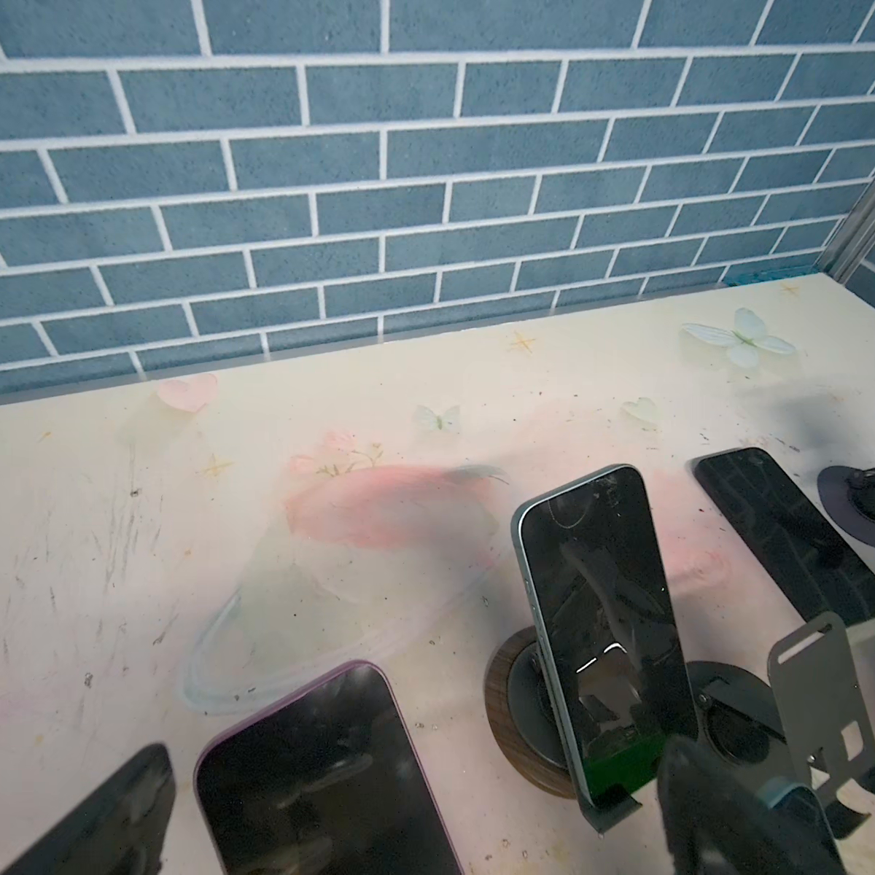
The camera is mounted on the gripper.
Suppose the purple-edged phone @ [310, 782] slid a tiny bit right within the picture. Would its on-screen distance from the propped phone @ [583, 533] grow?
no
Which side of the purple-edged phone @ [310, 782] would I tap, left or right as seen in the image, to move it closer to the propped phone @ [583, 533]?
left
